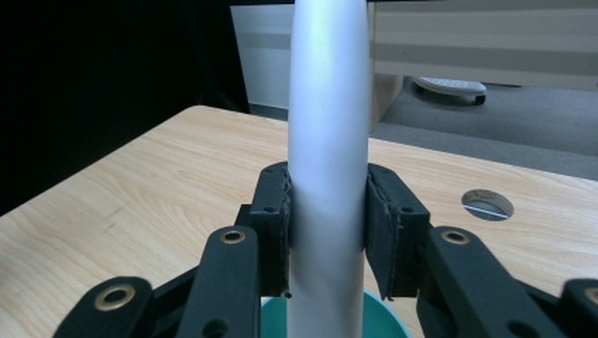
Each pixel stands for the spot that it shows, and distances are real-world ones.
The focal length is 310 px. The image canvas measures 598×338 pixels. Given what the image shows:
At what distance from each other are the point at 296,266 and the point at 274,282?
1.6cm

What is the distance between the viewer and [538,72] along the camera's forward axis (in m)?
1.113

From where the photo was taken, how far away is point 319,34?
0.084 metres

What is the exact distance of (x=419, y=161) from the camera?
0.407 m

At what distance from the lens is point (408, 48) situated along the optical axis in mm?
1261

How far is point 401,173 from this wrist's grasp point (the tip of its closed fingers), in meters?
0.305

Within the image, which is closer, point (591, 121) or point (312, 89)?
point (312, 89)

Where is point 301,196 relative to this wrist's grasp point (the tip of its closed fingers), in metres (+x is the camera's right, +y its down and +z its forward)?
(-0.008, 0.002, -0.022)

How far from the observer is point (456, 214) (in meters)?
0.327

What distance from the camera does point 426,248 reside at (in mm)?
71

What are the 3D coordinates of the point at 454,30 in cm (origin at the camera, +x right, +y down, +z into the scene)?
(59.1, -52.4, 115.2)

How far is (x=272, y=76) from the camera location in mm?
1643

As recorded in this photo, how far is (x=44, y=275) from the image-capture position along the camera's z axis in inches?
12.75

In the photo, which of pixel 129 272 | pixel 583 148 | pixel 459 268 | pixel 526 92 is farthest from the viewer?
pixel 526 92

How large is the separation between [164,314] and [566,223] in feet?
1.248

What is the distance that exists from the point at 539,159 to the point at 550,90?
29.47 inches

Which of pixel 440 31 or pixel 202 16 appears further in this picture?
pixel 202 16

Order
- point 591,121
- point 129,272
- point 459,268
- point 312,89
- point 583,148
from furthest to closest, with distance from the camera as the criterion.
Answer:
point 591,121
point 583,148
point 129,272
point 312,89
point 459,268

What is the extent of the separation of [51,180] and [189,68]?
681mm

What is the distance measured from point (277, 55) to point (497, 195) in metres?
1.401

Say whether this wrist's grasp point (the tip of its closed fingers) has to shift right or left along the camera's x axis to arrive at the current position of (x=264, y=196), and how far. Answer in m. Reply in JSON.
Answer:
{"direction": "left", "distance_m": 0.018}

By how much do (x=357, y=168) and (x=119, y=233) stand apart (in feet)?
1.199

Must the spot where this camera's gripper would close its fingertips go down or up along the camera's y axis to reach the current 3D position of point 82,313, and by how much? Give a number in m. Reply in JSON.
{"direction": "down", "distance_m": 0.018}

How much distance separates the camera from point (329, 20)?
0.271ft

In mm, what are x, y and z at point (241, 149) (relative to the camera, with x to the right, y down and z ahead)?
(-88, -29, 479)

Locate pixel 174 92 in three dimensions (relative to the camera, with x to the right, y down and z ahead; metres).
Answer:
(-0.528, -0.325, 1.299)

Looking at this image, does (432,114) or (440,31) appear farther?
(432,114)
